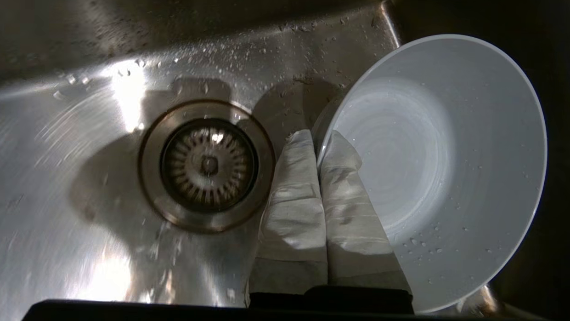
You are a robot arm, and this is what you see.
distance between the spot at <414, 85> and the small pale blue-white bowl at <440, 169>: 0.061 meters
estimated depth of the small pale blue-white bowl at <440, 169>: 0.196 meters
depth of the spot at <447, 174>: 0.195 meters
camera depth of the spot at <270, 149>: 0.302 meters
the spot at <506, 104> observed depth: 0.162 meters
